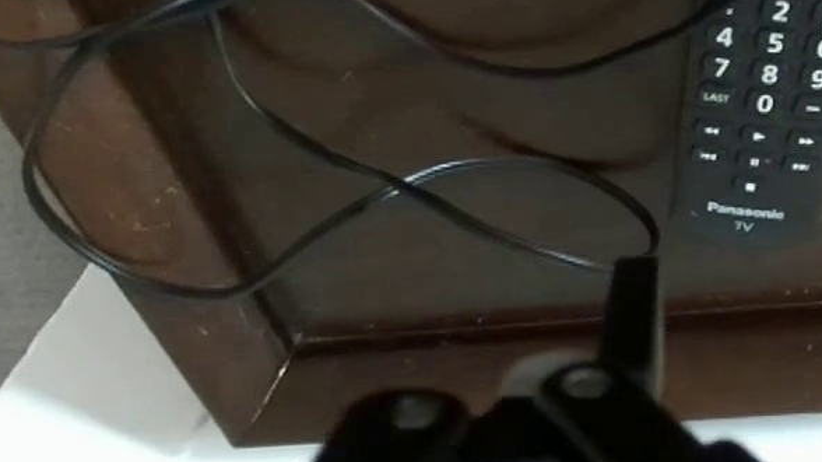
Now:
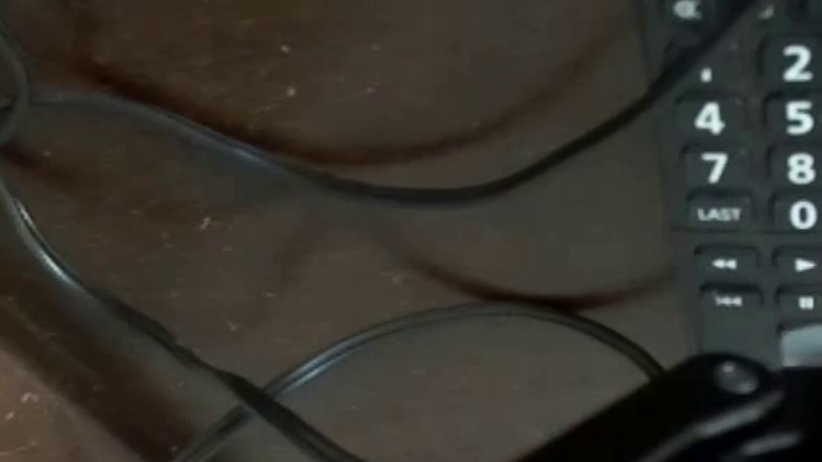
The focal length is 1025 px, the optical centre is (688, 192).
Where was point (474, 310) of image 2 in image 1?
[518, 161]
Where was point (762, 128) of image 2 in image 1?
[753, 46]
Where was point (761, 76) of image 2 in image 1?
[759, 16]
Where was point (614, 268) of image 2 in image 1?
[621, 141]
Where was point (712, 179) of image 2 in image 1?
[717, 75]
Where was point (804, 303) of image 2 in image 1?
[753, 162]
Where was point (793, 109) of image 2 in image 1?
[773, 38]
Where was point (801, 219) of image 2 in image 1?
[763, 106]
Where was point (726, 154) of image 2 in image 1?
[729, 60]
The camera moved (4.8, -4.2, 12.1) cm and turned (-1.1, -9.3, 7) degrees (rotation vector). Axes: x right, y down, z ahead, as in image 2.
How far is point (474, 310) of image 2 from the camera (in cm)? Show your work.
Same point in image 1: (518, 161)
Lens distortion: small
Corrected for the turn = (518, 161) rotated by (1.1, 9.3, -7) degrees = (682, 152)
Shift in x = 682 - 474 = 208 px
Pixels from centre = 682 - 688 = -6 px
Depth = (focal length * move right - pixels from centre * move ahead) / shift = (1025 * 4.8 - (-6) * 12.1) / 208 = (4920 - (-72.6)) / 208 = 4992.6 / 208 = 24.0 cm
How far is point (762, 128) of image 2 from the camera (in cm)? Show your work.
Same point in image 1: (753, 46)
Lens distortion: small
Corrected for the turn = (753, 46) rotated by (1.1, 9.3, -7) degrees = (903, 5)
Shift in x = 903 - 762 = 141 px
Pixels from centre = 903 - 688 = 215 px
Depth = (focal length * move right - pixels from centre * move ahead) / shift = (1025 * 4.8 - 215 * 12.1) / 141 = (4920 - 2601.5) / 141 = 2318.5 / 141 = 16.4 cm
